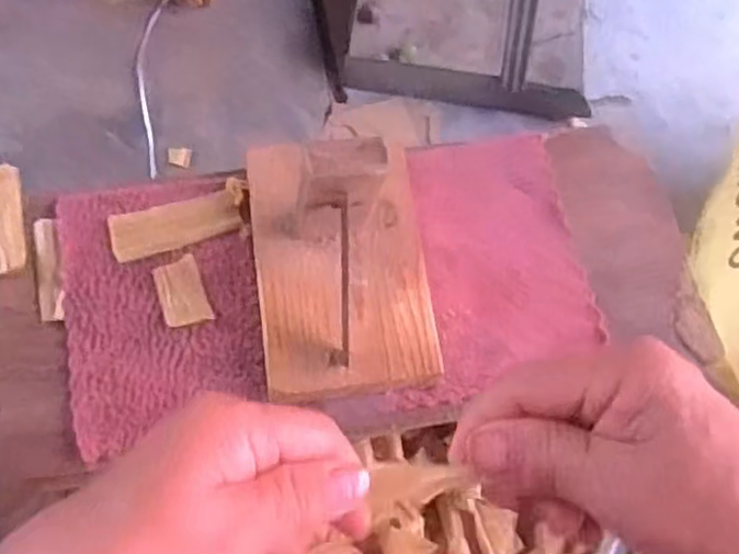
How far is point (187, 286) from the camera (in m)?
0.406
